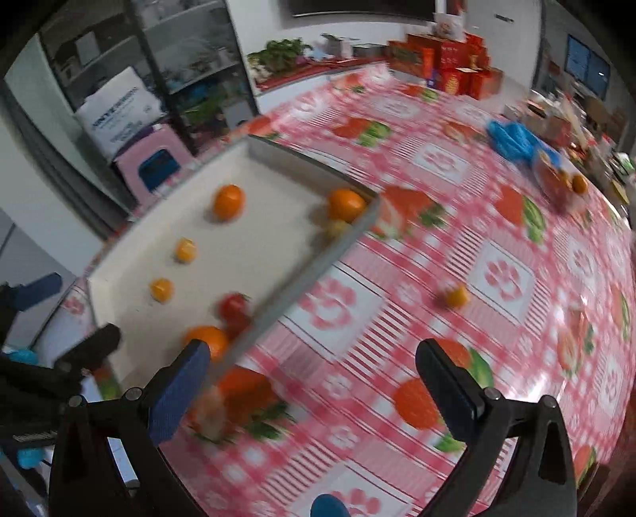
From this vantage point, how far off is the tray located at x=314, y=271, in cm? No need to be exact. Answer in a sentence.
Looking through the camera, the tray located at x=314, y=271 is about 19 cm away.
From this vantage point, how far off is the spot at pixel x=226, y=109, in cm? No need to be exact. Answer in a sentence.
The z-distance from the camera to the spot at pixel x=226, y=109 is 116 cm.
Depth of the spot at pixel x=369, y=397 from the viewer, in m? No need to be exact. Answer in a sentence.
The z-distance from the camera to the spot at pixel x=369, y=397 is 0.16 m.
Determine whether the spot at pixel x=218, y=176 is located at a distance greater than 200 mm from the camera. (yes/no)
Yes
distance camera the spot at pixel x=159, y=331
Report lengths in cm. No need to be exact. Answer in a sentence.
The range from the camera to the spot at pixel x=159, y=331 is 20 cm.
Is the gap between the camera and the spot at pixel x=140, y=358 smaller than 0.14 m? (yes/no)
No
